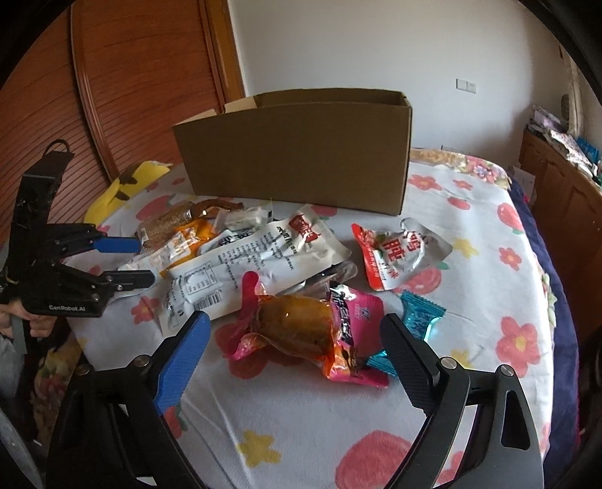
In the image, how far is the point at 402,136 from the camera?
0.175m

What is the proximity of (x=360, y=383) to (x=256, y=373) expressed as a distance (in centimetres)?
6.7

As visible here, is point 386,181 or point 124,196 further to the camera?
point 124,196

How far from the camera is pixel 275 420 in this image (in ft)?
0.361

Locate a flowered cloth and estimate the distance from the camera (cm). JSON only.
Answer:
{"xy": [489, 263], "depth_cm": 16.8}

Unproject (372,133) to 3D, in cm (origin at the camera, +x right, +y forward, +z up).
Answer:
(7.1, 18.5, 10.6)

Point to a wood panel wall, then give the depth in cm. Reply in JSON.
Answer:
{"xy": [124, 94], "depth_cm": 52.4}

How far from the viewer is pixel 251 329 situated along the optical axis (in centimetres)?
13.9

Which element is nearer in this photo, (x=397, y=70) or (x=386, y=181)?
(x=386, y=181)

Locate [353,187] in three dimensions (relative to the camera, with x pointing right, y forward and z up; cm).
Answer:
(6.2, 23.4, 6.6)

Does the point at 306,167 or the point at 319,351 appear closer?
the point at 319,351

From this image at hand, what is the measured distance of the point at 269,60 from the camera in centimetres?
151.8

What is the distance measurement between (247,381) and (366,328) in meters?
0.088

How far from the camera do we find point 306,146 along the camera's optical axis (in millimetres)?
219

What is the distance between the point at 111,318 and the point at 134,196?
0.311m

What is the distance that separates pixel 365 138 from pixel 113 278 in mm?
253

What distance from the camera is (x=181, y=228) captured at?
0.244 m

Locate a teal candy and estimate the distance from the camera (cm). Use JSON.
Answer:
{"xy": [418, 320], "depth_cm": 13.0}

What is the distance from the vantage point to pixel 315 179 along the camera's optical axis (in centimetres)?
24.5

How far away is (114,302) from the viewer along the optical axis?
191mm

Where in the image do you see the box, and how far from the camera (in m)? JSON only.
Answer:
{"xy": [301, 162], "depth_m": 0.235}
